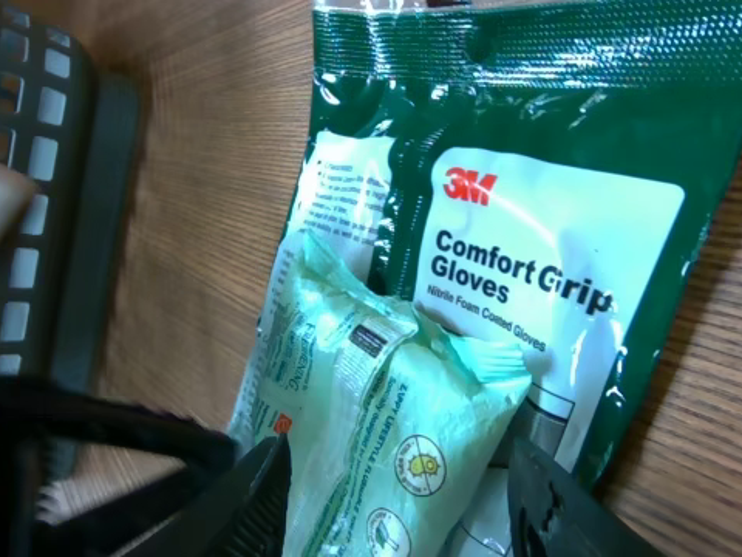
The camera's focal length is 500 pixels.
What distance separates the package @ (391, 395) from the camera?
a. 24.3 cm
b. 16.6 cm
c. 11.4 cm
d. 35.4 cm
c
